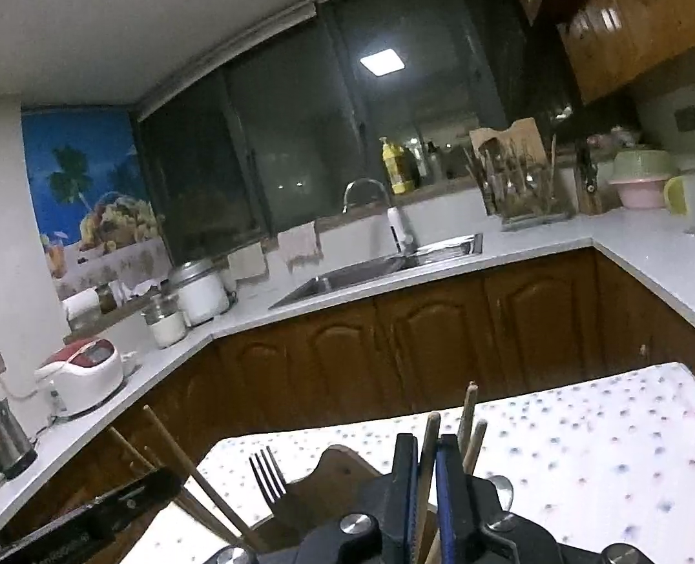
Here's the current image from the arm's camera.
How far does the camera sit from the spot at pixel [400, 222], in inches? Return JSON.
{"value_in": 63.4}
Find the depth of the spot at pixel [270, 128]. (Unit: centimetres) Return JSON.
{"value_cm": 202.2}
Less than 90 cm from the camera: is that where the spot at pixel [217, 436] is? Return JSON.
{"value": false}
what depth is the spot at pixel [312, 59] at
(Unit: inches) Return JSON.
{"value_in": 73.1}
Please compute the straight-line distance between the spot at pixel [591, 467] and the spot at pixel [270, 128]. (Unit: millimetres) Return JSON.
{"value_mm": 2102}
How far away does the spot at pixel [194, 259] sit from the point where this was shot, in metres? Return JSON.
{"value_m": 2.327}
